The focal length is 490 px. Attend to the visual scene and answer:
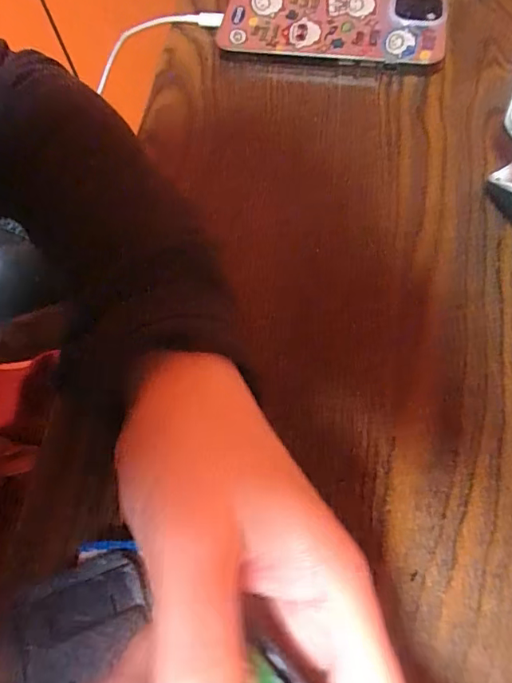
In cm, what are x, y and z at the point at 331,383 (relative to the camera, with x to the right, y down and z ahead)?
(3.4, 1.9, 22.6)

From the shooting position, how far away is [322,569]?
0.403 feet

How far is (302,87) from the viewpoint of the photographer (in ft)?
0.99

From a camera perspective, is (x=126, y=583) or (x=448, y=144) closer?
(x=126, y=583)

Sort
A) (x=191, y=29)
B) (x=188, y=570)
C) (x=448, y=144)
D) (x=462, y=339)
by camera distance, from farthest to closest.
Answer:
(x=191, y=29) > (x=448, y=144) > (x=462, y=339) > (x=188, y=570)

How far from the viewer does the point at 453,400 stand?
21.5cm

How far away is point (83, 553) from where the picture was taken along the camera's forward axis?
0.623ft

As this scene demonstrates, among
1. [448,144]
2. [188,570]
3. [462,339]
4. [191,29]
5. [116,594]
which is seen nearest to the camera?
[188,570]

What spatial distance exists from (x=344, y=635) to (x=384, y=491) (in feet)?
0.30

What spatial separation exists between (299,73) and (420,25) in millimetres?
77

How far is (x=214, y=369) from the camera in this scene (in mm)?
153

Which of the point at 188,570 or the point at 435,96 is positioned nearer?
the point at 188,570

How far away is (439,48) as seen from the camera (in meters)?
0.28

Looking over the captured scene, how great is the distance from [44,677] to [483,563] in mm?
157

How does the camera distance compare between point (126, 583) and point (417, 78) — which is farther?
point (417, 78)

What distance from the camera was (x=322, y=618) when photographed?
0.394 feet

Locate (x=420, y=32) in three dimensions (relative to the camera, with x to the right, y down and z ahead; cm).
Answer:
(9.9, -18.5, 28.0)

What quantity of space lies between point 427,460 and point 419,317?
6.5cm

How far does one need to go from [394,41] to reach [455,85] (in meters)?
0.04

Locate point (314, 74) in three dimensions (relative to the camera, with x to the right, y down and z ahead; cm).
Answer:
(3.7, -16.6, 29.4)

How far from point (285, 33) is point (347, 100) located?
0.06m

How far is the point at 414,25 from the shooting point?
28.3cm

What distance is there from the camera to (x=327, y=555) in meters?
0.12
